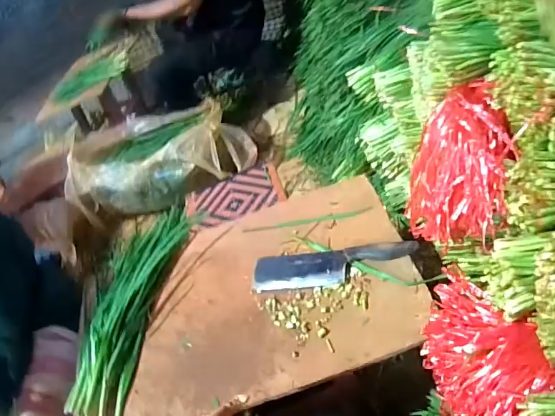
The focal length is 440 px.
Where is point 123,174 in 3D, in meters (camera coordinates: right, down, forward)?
(-0.566, -0.119, 1.528)

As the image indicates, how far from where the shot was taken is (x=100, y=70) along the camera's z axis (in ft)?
6.305

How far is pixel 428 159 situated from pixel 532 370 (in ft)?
0.999

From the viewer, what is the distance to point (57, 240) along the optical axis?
1.583 meters

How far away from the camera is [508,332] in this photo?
455 millimetres

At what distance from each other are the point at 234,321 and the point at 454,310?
0.370 m

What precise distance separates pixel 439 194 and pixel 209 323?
0.437 meters

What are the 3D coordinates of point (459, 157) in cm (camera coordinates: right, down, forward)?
(23.0, -6.6, 52.4)

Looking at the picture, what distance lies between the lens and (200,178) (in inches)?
59.31

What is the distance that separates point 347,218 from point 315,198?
0.097 m

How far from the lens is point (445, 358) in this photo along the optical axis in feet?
1.558

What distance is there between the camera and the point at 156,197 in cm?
154.5

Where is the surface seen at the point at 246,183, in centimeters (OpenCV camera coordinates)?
(-8.3, -6.2, 115.2)

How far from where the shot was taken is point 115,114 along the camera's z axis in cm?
202.8

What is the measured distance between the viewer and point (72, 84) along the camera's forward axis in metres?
1.882

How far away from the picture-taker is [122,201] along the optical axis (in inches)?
60.81

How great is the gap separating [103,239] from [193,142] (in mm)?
535
